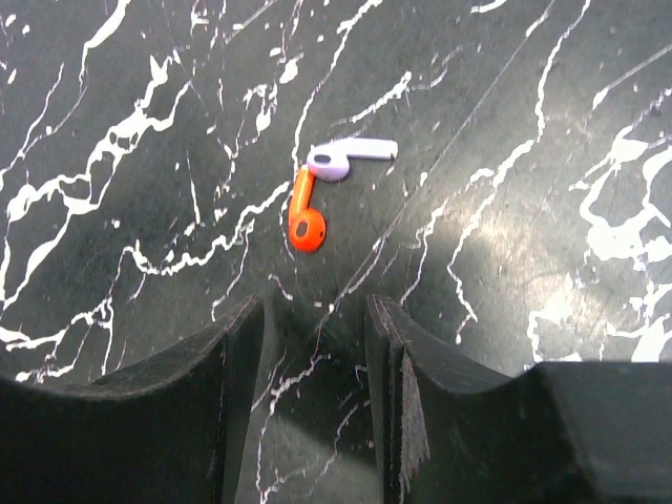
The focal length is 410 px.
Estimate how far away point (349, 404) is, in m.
0.156
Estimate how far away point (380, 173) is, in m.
0.155
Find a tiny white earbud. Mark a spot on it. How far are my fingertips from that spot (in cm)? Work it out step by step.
Where the fingertips would meet: at (314, 302), depth ≈ 14.9 cm
Tiny white earbud: at (328, 162), depth ≈ 14.4 cm
Ahead = object depth − fingertip depth = 14.4 − 14.9 = -0.5 cm
Right of the fingertips ≈ 0.5 cm
Down from the fingertips ≈ -4.9 cm
Total distance = √(ahead² + right² + down²) = √((-0.5)² + 0.5² + (-4.9)²) = 5.0 cm
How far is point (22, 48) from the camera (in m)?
0.202
